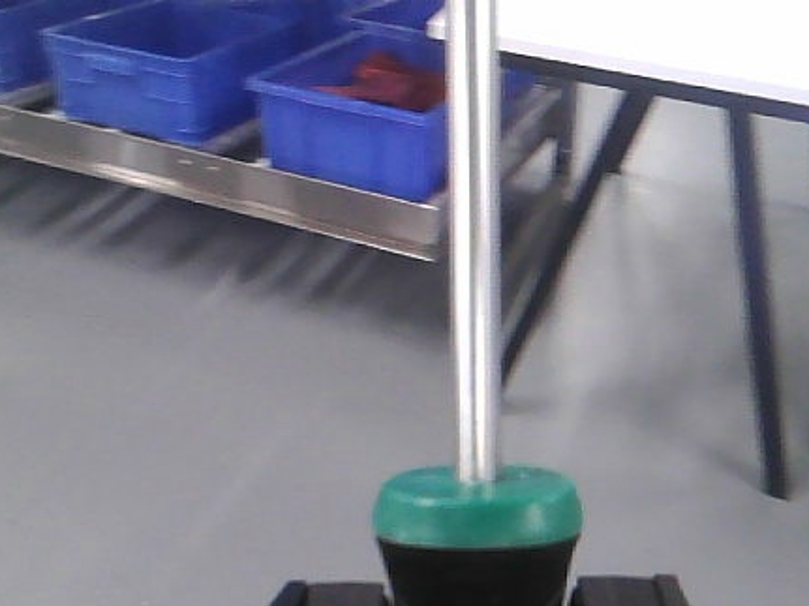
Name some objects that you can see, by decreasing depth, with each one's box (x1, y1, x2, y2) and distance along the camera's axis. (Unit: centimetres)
- red cloth: [317, 51, 445, 113], 189.0 cm
- blue plastic bin: [43, 0, 338, 146], 167.6 cm
- blue plastic bin: [248, 32, 447, 201], 162.0 cm

